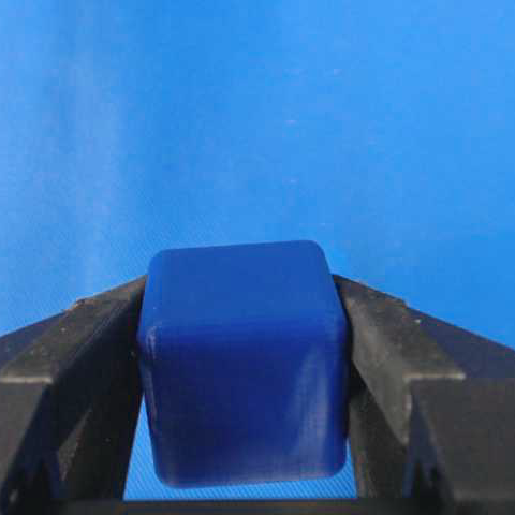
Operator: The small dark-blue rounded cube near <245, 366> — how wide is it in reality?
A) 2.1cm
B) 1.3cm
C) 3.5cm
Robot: C
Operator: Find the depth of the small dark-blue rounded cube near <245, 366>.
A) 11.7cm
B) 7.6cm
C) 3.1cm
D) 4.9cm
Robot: A
